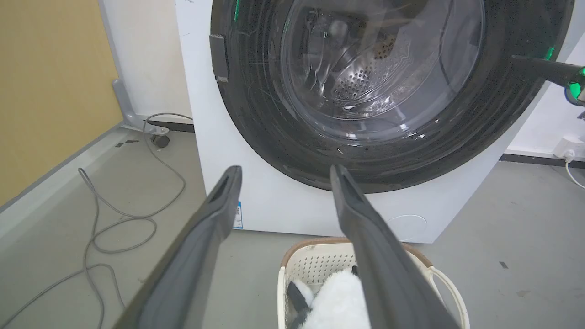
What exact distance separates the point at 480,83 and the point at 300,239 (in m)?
0.519

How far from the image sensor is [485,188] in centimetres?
87.3

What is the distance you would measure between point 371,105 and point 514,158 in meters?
1.116

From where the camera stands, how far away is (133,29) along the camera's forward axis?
804mm

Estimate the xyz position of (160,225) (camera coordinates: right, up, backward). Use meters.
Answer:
(-0.371, -0.190, -0.636)

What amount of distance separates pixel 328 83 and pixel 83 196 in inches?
33.07

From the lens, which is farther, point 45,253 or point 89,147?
point 89,147

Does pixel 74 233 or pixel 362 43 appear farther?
pixel 74 233

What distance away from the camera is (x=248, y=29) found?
0.303 metres

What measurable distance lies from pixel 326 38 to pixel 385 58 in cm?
11.1

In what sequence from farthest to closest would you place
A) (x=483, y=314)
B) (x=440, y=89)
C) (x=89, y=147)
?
(x=89, y=147), (x=483, y=314), (x=440, y=89)

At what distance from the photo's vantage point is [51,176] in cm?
67.4

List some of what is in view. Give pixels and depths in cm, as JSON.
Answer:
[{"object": "washing machine door", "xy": [273, 132], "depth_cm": 39.2}, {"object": "white washing machine", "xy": [205, 137], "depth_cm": 43.4}]

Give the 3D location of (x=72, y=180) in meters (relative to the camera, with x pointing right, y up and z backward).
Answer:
(-0.755, -0.072, -0.747)

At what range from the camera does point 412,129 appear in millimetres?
421

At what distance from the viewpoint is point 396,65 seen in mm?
386

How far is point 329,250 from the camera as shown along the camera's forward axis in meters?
0.468

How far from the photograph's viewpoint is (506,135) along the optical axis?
15.74 inches
